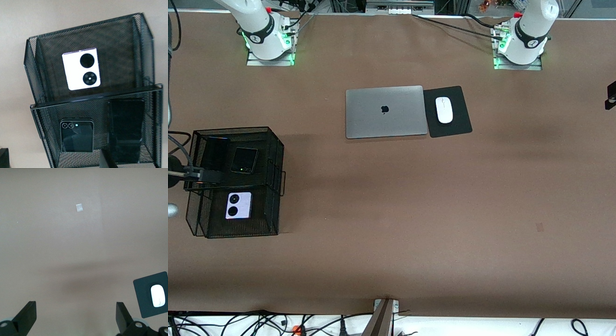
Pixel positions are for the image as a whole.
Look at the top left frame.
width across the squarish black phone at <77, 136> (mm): 72
